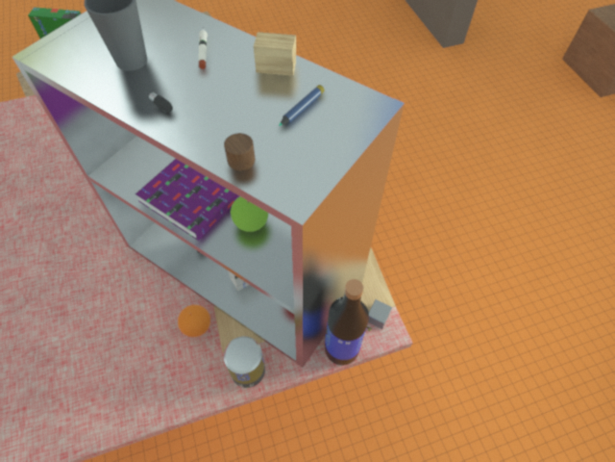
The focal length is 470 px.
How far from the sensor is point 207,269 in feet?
3.652

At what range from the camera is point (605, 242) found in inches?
78.90

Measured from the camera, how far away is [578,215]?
6.823 feet

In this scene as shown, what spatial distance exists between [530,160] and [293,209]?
2040 millimetres

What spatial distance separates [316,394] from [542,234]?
46.74 inches

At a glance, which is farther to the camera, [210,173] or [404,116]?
[404,116]

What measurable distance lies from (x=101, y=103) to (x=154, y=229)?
21.95 inches

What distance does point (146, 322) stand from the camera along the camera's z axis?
1057 mm

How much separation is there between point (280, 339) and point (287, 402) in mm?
712

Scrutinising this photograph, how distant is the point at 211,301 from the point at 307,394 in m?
0.746

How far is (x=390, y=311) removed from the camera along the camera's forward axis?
1.040 metres

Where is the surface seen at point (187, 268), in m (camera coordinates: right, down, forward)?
(-0.284, 0.088, 1.114)

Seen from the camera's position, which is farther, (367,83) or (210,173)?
(367,83)

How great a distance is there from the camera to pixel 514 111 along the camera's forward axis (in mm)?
2436

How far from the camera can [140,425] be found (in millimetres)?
939

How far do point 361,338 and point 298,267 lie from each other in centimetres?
33.4

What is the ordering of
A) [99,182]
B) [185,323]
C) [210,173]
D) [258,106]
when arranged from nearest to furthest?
[210,173] < [258,106] < [99,182] < [185,323]

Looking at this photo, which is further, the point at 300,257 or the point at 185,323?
the point at 185,323

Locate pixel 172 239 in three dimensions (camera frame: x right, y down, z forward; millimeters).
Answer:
(-333, 20, 1158)

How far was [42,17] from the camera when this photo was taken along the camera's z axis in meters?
1.703

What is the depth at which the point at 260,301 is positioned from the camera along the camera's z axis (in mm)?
1069

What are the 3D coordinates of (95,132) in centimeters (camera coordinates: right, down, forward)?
(-39.9, -18.6, 88.5)

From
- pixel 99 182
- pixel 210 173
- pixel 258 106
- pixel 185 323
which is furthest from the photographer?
pixel 185 323
